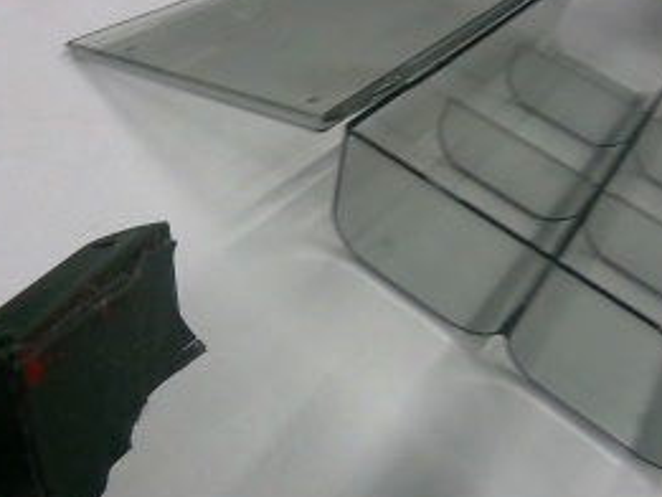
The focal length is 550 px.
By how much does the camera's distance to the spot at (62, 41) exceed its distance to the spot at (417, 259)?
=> Depth difference is 6.6 centimetres.
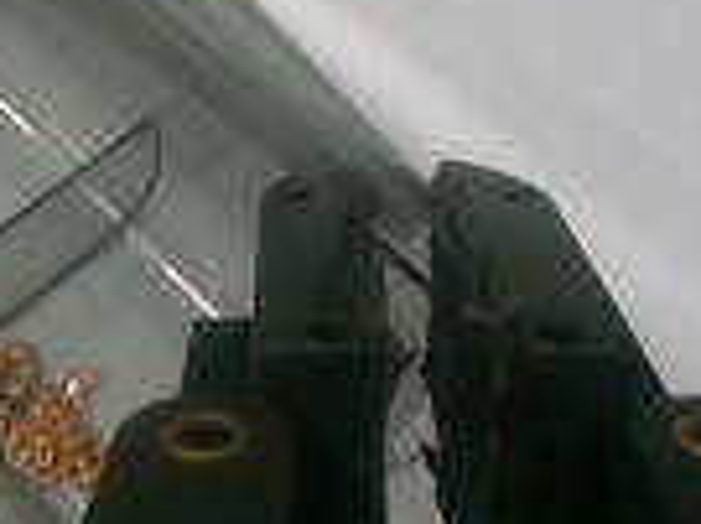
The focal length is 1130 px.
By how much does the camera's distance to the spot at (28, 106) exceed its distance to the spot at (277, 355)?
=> Depth difference is 12.8 centimetres.
